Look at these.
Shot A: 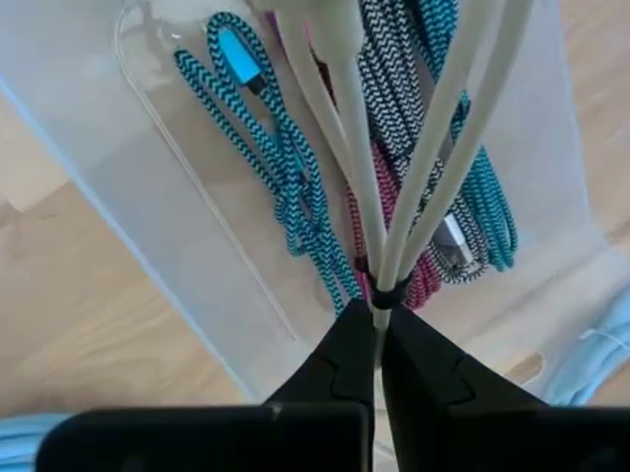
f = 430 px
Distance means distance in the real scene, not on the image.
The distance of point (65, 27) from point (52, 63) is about 0.5 in.
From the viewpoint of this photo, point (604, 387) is 11.8 in away.
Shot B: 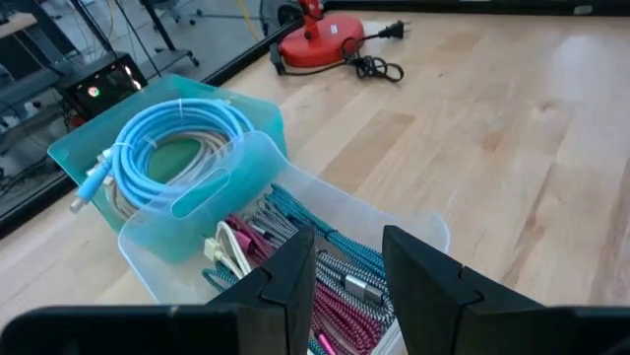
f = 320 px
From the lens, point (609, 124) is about 11.8 in away.
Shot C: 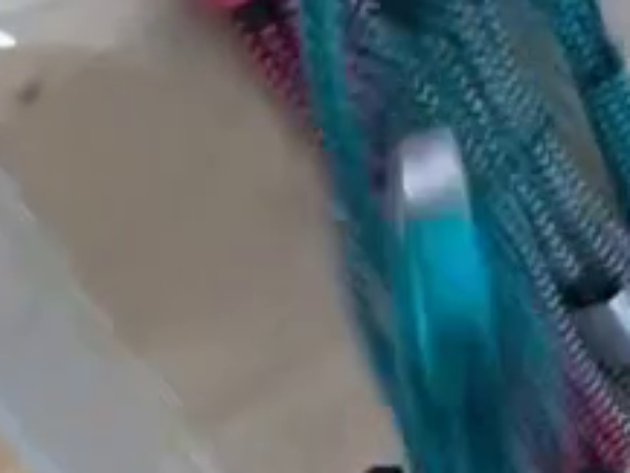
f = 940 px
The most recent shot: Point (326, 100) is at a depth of 6.5 in.
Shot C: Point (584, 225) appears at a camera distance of 7.1 in.
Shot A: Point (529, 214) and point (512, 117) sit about 2.2 in from each other.
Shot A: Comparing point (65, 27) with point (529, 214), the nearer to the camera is point (65, 27).
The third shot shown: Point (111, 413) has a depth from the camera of 7.0 in.
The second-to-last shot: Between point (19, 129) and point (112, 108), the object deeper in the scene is point (19, 129).
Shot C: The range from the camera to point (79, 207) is 6.8 in.
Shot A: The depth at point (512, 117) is 7.8 in.
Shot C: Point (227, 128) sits 7.0 in from the camera.
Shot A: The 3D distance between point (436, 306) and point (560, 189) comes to 3.6 in.
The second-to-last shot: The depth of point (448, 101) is 15.0 in.
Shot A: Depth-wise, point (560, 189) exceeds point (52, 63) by 3.0 in.
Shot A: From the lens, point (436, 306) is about 9.1 in away.
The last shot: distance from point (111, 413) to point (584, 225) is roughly 3.8 in
